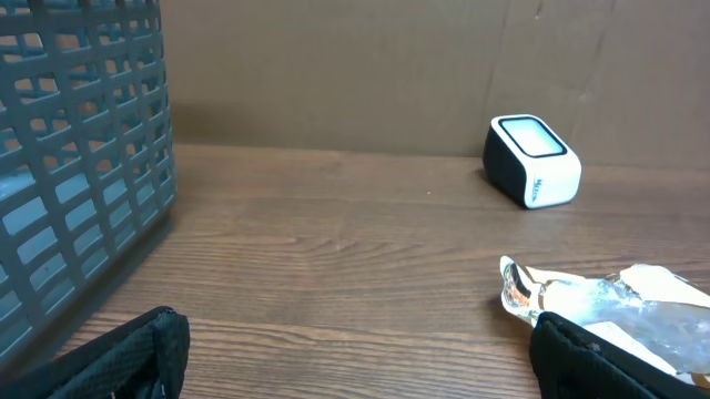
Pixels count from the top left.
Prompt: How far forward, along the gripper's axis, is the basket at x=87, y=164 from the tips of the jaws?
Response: 17.1 centimeters along the approach axis.

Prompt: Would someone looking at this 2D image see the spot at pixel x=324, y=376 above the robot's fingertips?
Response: No.

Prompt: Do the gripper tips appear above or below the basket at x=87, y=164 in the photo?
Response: The gripper tips appear below the basket at x=87, y=164 in the photo.

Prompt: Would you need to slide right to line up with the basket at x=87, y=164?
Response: No

